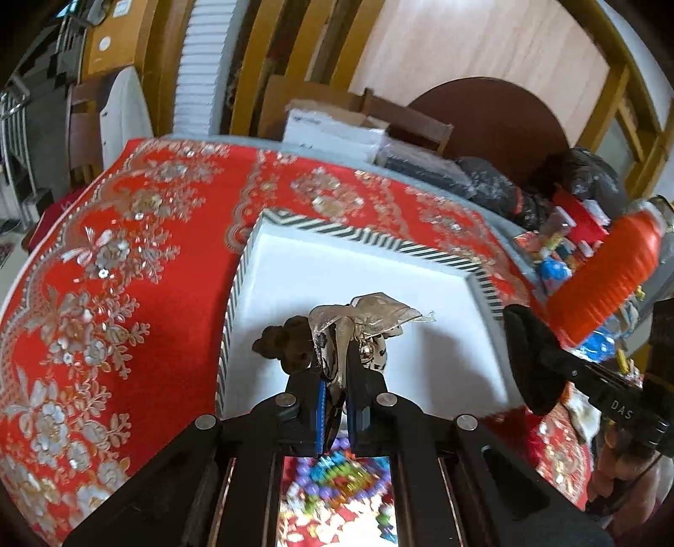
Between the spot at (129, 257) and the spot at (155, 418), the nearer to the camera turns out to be the spot at (155, 418).
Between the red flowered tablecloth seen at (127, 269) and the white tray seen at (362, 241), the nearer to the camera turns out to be the red flowered tablecloth.
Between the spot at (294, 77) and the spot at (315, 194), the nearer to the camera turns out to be the spot at (315, 194).
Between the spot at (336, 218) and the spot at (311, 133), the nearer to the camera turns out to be the spot at (336, 218).
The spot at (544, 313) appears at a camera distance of 0.387 meters.
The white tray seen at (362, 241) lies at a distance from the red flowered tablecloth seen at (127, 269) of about 0.282 meters.
